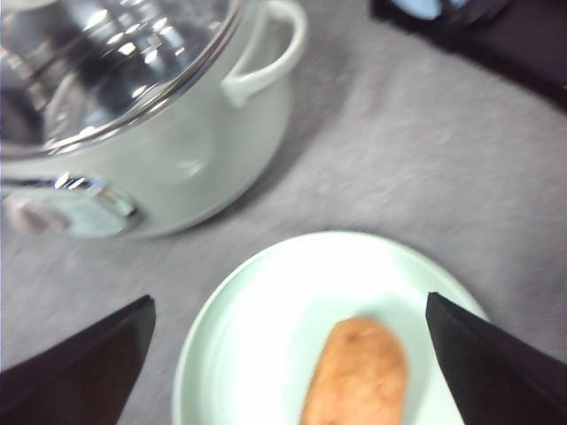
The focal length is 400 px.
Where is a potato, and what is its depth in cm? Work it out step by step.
Position in the image: (359, 381)
Opposite edges: (316, 368), (406, 382)
Size in pixels = sqrt((406 - 316)**2 + (382 - 368)**2) = 91 px
True size ~ 4.9 cm
Distance = focal length * true size / size in pixels = 400 * 4.9 / 91 = 21.5 cm
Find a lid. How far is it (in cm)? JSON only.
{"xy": [89, 65], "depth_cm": 37.9}
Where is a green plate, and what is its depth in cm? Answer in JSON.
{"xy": [254, 341], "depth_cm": 28.3}
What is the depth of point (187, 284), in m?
0.32
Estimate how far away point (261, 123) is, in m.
0.28
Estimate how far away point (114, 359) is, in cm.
9.7
